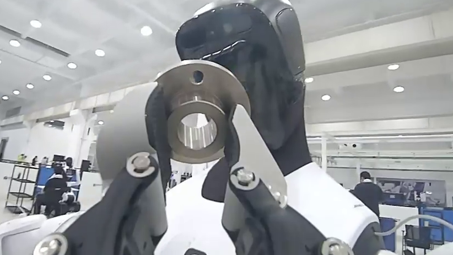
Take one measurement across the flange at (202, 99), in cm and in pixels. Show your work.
Real size ≈ 5.4 cm
Opposite edges: (193, 60), (217, 158)
Size in pixels = sqrt((217 - 193)^2 + (158 - 60)^2) = 101 px
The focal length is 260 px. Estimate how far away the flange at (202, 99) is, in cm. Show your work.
Depth = focal length * real size / size in pixels = 260 * 5.4 / 101 = 13.9 cm
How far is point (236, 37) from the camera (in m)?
0.33
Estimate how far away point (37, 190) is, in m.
5.27
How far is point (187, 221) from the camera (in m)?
0.32
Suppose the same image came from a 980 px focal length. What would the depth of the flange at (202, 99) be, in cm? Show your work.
Depth = focal length * real size / size in pixels = 980 * 5.4 / 101 = 52.4 cm
